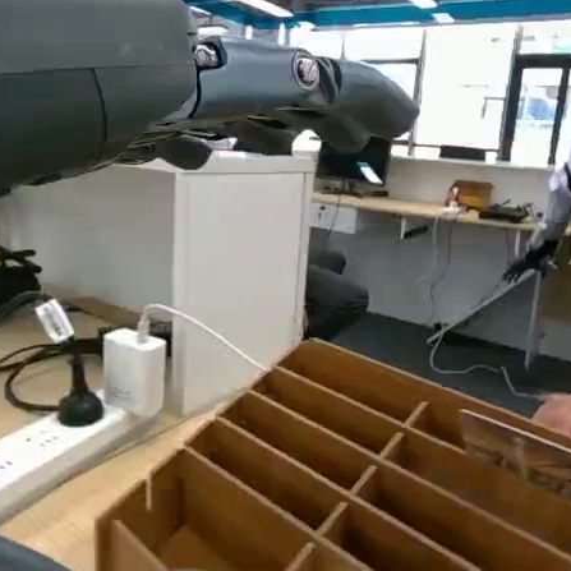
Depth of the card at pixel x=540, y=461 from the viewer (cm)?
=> about 24.0 cm
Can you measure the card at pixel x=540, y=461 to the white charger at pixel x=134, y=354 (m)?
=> about 0.317 m
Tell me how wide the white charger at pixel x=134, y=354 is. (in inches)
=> about 2.0 in
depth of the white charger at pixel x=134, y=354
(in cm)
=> about 45.9 cm
